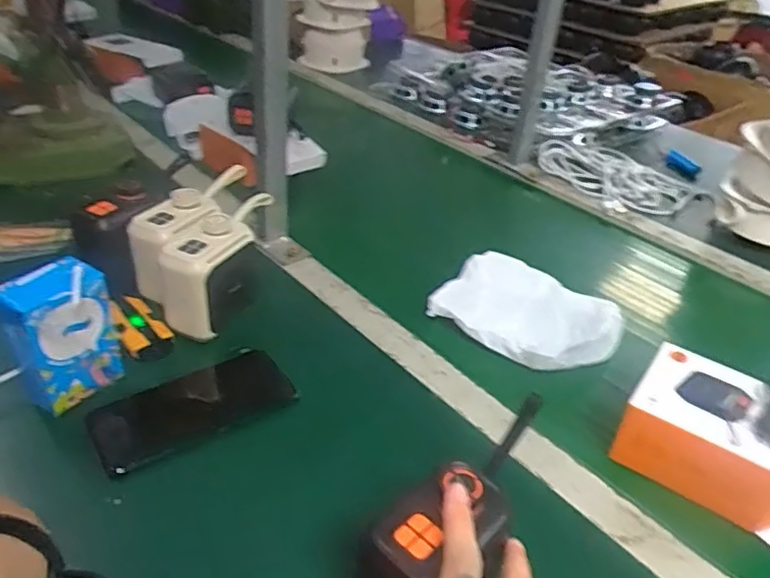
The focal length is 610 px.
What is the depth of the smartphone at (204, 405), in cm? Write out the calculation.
Edges: (96, 449), (284, 372)
Physical size across the view ≈ 16.7 cm
Size in the image = √((284 − 96)² + (449 − 372)²) = 203 px
Distance = focal length × physical size ÷ size in the image = 610 × 16.7 ÷ 203 = 50.2 cm
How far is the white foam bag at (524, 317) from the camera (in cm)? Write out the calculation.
Edges: (446, 281), (611, 356)
Physical size across the view ≈ 18.6 cm
Size in the image = √((611 − 446)² + (356 − 281)²) = 181 px
Distance = focal length × physical size ÷ size in the image = 610 × 18.6 ÷ 181 = 62.7 cm
